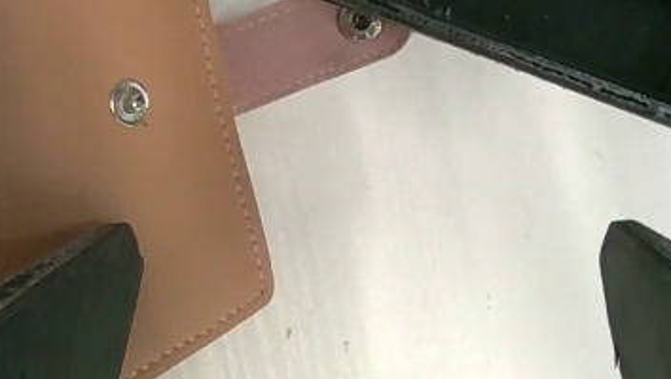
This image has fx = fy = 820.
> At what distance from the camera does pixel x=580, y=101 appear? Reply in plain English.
I'd say 315 millimetres.
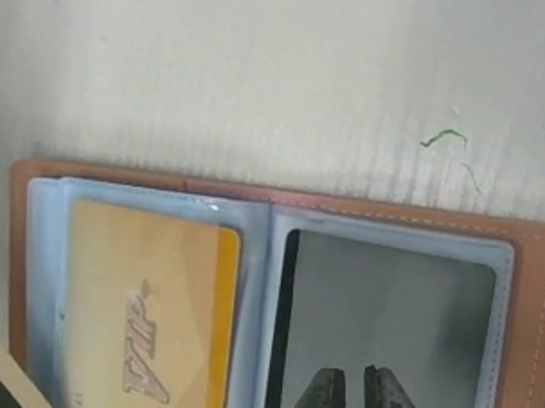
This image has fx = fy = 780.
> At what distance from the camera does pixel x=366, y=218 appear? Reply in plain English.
I'd say 189 millimetres.
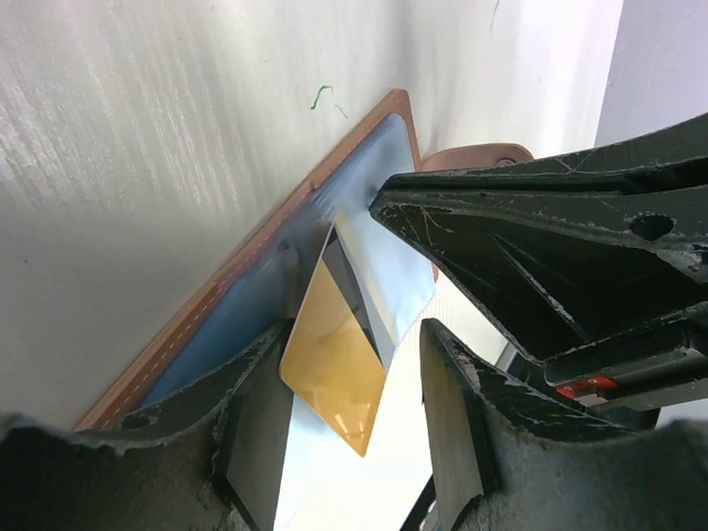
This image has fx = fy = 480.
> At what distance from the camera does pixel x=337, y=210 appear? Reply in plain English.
I'd say 154 millimetres.
